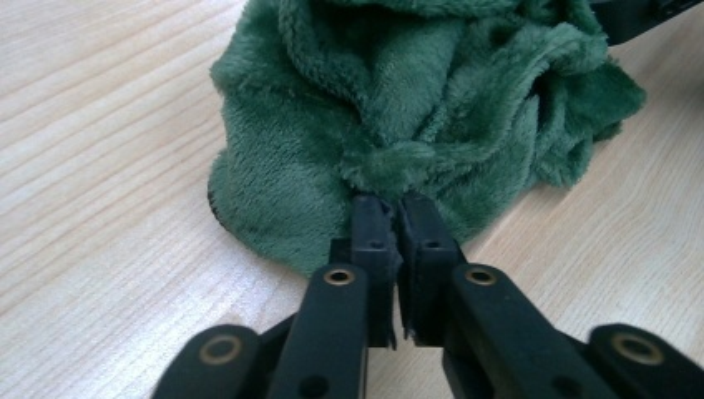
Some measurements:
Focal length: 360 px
[request] Estimate depth: the point at (581, 87). I need it in inches. Round it.
[reply] 5 inches
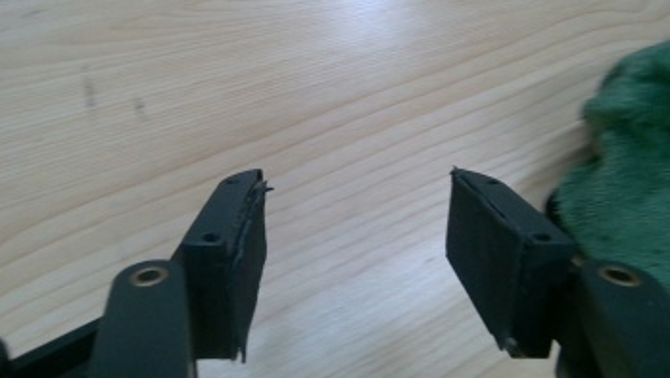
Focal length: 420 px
[request] Estimate depth: the cloth located at (665, 169). I need it in inches. Round it.
[reply] 6 inches
